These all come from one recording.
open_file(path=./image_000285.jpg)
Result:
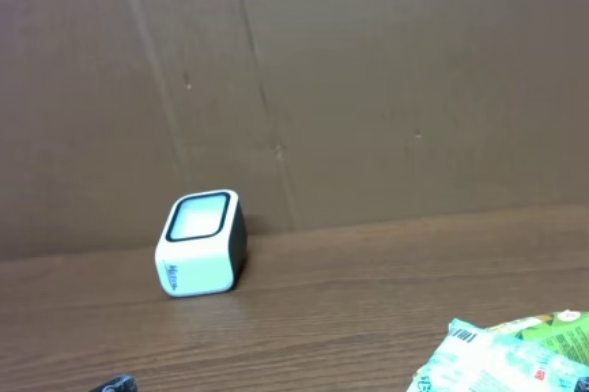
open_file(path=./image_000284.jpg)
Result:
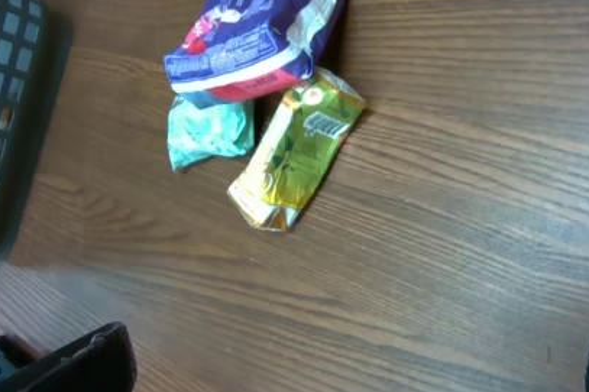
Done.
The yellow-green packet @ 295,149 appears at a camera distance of 373 millimetres.
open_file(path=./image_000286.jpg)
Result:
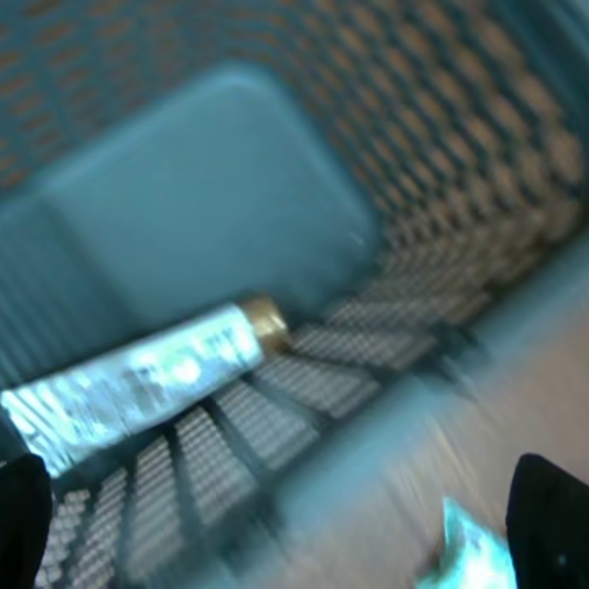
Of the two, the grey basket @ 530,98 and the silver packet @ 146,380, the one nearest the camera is the grey basket.
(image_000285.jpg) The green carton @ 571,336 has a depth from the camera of 290 millimetres.
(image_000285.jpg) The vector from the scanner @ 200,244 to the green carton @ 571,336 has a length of 394 millimetres.
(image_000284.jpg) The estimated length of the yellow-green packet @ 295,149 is 135 millimetres.
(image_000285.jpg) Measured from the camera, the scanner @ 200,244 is 511 millimetres away.
